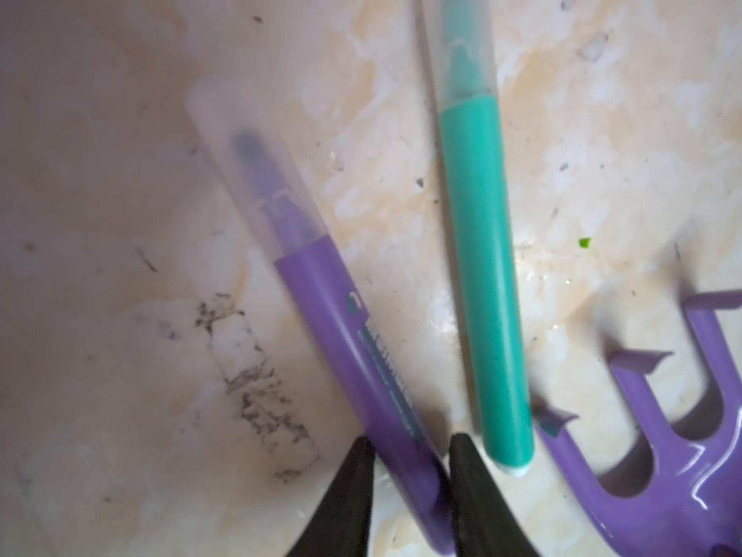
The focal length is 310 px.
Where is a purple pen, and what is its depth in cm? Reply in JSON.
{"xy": [345, 348], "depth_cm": 7.8}
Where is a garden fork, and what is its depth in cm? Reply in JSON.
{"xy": [736, 472], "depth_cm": 11.2}
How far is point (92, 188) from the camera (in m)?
0.07
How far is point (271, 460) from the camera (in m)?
0.09
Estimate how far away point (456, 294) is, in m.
0.09
